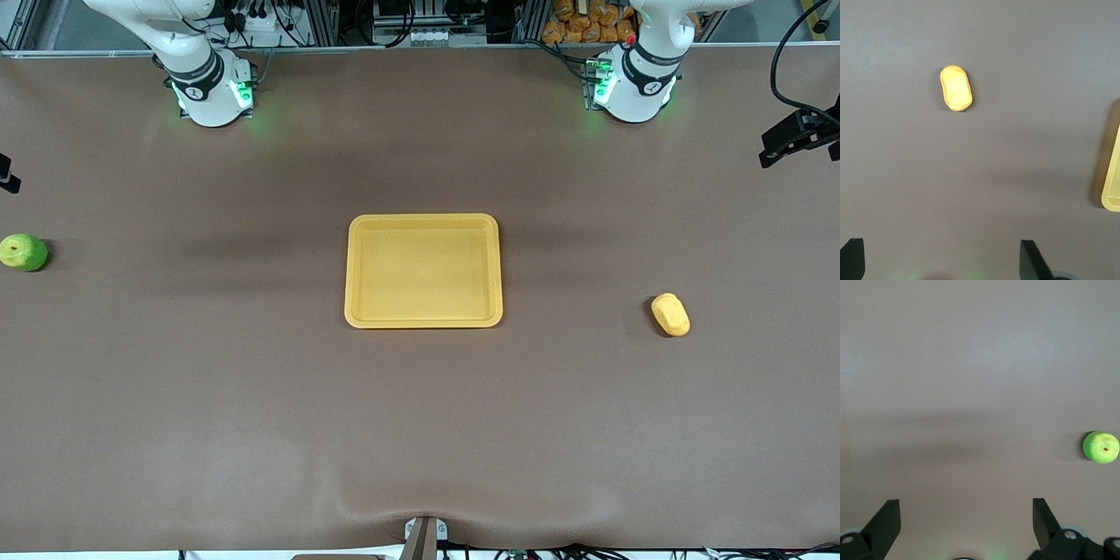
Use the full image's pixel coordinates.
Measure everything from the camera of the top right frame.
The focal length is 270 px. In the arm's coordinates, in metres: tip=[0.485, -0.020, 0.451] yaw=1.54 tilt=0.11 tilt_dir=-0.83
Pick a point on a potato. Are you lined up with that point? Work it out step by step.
Potato: pixel (957, 88)
Where the gripper would land: (970, 151)
Error right in the picture ~ -0.022 m
Error up in the picture ~ 0.136 m
Picture right, in the arm's axes = (cos(yaw), sin(yaw)) = (cos(1.54), sin(1.54)) = (0.031, 1.000)
Picture up, in the arm's axes = (-sin(yaw), cos(yaw)) = (-1.000, 0.031)
Move = error right * picture right + error up * picture up = -0.022 * (0.031, 1.000) + 0.136 * (-1.000, 0.031) = (-0.137, -0.018) m
New position = tip + move = (0.485, -0.020) + (-0.137, -0.018) = (0.348, -0.038) m
Distance to move = sqrt((-0.137)**2 + (-0.018)**2) = 0.138 m
Lined up (within 0.02 m)? 0.138 >= 0.02, so no
